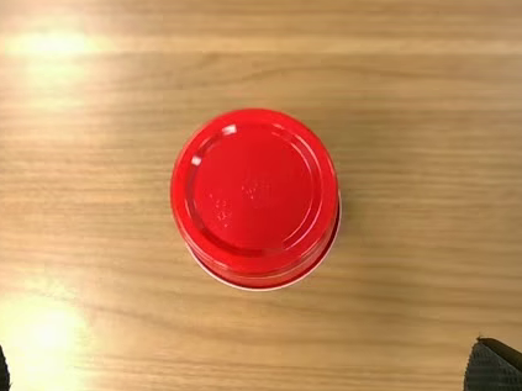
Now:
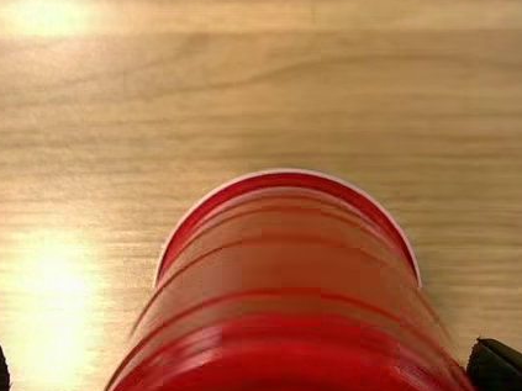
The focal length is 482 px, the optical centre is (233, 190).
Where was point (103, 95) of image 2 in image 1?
[128, 88]
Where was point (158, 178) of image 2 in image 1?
[159, 136]
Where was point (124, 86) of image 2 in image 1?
[141, 84]
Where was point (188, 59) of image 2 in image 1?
[179, 69]
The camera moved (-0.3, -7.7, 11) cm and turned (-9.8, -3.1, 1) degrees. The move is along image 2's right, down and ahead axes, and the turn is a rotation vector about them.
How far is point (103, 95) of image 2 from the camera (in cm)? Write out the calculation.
Match in image 1: (128, 88)
Lens distortion: small
With the camera's turn undone = (128, 88) rotated by (9.8, 3.1, -1) degrees = (148, 1)
Parallax in y = 1 − 95 = -94 px
Pixels from centre = 1 − 190 = -189 px
Depth = (focal length × move down − pixels from centre × move ahead) / parallax = (482 × (-7.7) − (-189) × 11) / (-94) = (-3711.4 − (-2079)) / (-94) = -1632.4 / (-94) = 17.4 cm
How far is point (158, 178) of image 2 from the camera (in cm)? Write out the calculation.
Match in image 1: (159, 136)
Lens distortion: small
With the camera's turn undone = (159, 136) rotated by (9.8, 3.1, -1) degrees = (182, 52)
Parallax in y = 52 − 178 = -126 px
Pixels from centre = 52 − 190 = -138 px
Depth = (focal length × move down − pixels from centre × move ahead) / parallax = (482 × (-7.7) − (-138) × 11) / (-126) = (-3711.4 − (-1518)) / (-126) = -2193.4 / (-126) = 17.4 cm
